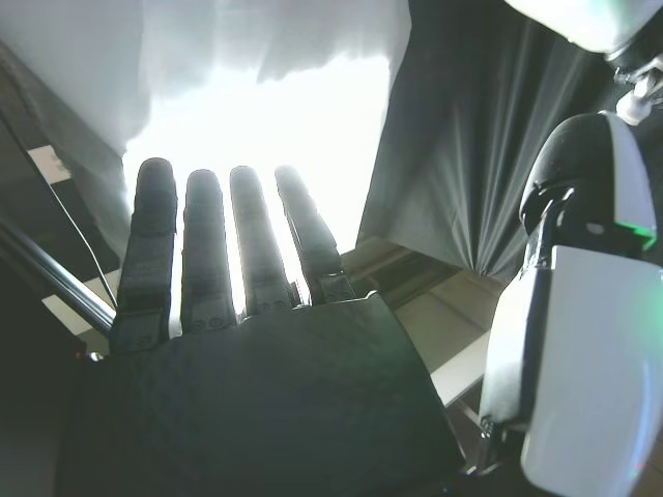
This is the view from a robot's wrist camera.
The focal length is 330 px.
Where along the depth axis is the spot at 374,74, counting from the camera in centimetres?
~67.8 centimetres
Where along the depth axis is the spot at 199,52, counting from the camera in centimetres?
~40.8 centimetres
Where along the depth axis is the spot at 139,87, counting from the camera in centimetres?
~38.2 centimetres
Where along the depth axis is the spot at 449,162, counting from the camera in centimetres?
~93.0 centimetres
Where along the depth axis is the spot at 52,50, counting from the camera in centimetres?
~31.1 centimetres
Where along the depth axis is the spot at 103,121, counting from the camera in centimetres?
~37.2 centimetres
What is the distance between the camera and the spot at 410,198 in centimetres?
~101.0 centimetres
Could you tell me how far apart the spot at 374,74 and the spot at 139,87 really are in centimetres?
~47.0 centimetres
